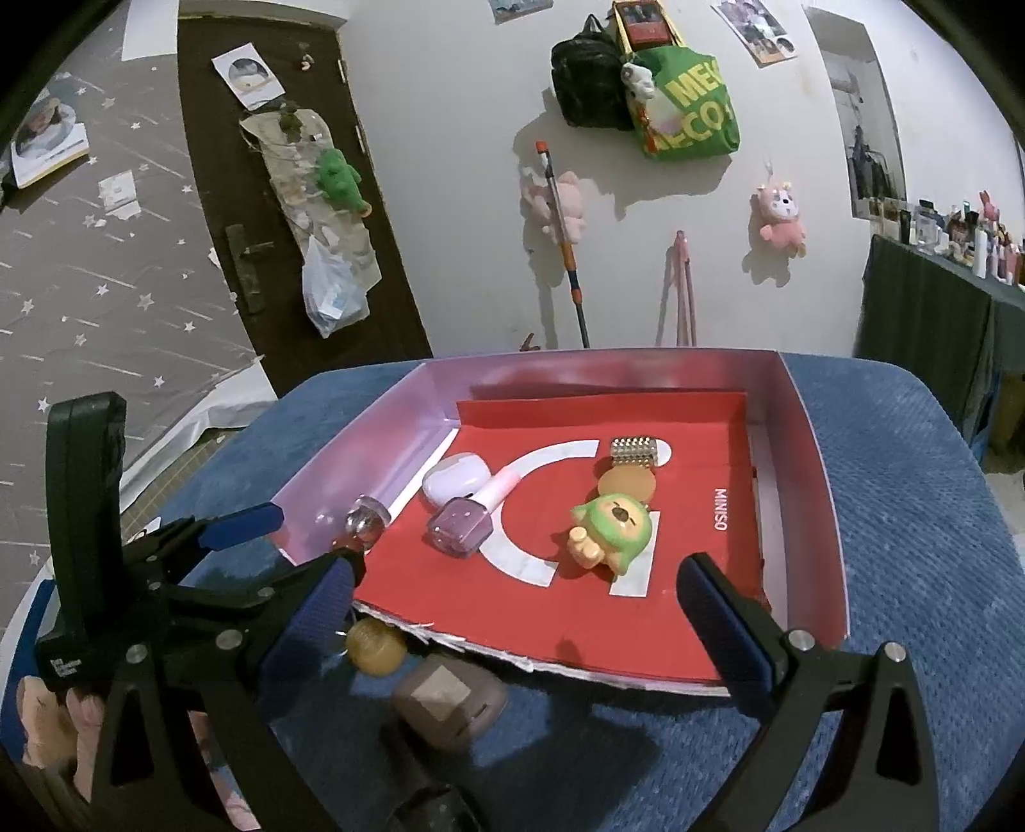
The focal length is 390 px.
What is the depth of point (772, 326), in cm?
116.6
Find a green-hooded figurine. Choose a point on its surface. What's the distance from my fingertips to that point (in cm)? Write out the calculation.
Where the fingertips would meet: pixel (516, 552), depth ≈ 12.9 cm
Green-hooded figurine: pixel (610, 532), depth ≈ 19.6 cm
Ahead = object depth - fingertip depth = 19.6 - 12.9 = 6.7 cm
Right of the fingertips ≈ 4.9 cm
Down from the fingertips ≈ 0.9 cm
Straight-line distance = √(ahead² + right² + down²) = √(6.7² + 4.9² + 0.9²) = 8.3 cm
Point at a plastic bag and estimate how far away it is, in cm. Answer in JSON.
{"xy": [336, 301], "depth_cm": 99.0}
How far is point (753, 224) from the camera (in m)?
0.981
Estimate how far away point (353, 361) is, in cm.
120.2
